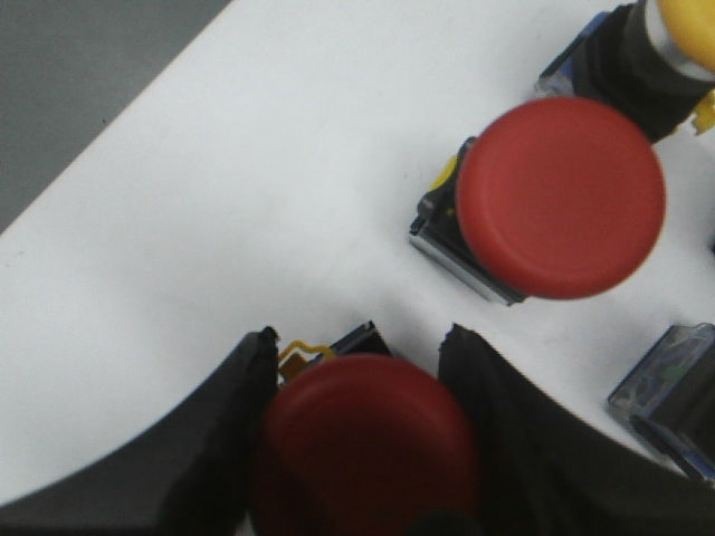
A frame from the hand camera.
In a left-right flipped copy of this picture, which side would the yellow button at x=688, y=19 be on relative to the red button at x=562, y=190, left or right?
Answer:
Left
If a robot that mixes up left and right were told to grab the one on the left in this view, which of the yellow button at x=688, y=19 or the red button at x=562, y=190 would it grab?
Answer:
The yellow button
